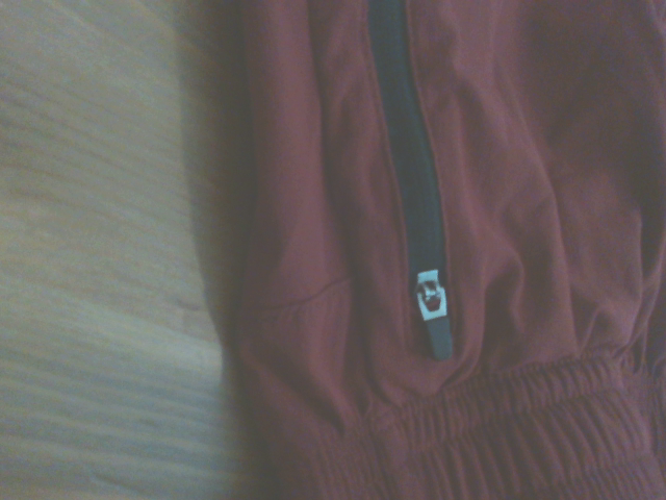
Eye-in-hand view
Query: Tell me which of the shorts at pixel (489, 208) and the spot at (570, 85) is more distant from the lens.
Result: the spot at (570, 85)
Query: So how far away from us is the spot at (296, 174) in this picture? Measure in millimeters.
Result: about 127mm
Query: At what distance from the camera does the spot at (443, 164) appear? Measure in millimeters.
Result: about 142mm
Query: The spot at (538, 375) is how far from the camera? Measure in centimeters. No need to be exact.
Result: about 16cm
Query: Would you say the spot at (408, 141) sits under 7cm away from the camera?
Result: no
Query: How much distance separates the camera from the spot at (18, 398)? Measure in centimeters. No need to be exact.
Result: about 11cm
